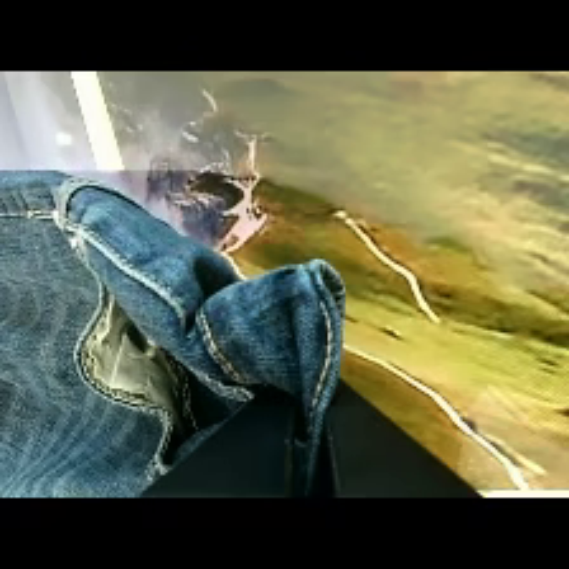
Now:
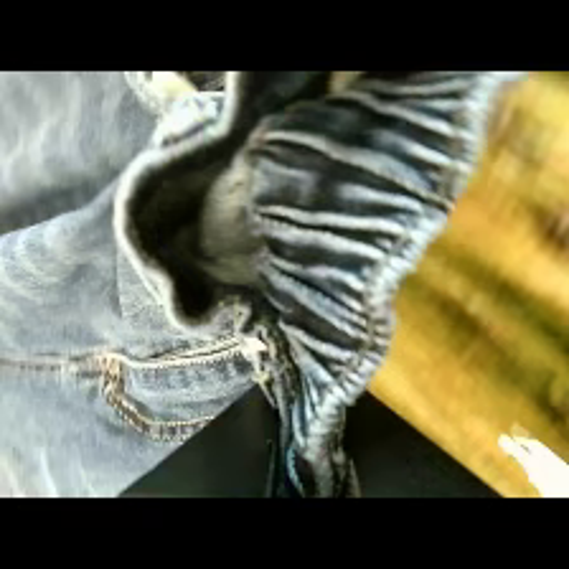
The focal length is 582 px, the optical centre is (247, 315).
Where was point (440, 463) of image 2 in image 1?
on the gripper
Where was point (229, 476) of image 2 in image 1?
on the gripper
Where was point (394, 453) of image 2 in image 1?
on the gripper
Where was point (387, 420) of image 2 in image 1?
on the gripper
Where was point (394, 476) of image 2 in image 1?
on the gripper
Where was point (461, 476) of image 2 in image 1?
on the gripper
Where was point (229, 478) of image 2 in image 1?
on the gripper
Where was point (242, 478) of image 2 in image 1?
on the gripper
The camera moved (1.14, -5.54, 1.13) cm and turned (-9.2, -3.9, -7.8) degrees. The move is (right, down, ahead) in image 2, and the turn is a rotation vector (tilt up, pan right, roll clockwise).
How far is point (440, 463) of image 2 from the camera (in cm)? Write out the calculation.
Match in image 1: it moves with the camera, so can't triangulate
Estimated depth ≈ 10.7 cm
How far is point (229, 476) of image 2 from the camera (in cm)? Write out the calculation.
Match in image 1: it moves with the camera, so can't triangulate
Estimated depth ≈ 10.3 cm
